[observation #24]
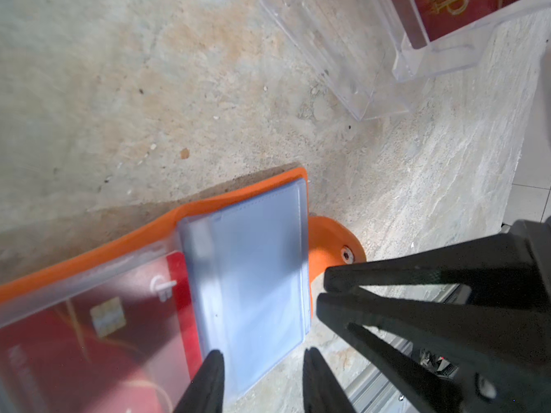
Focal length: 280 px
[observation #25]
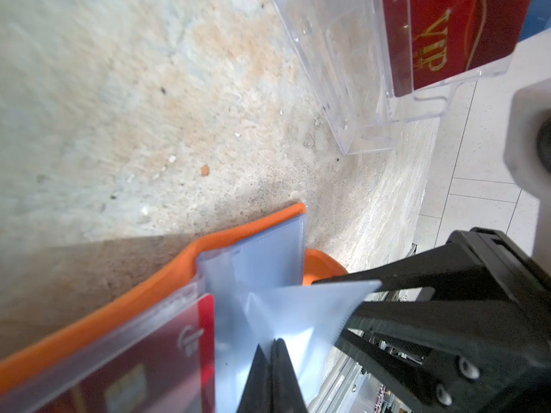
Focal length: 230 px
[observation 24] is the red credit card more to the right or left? Left
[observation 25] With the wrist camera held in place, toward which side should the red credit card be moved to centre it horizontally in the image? Left
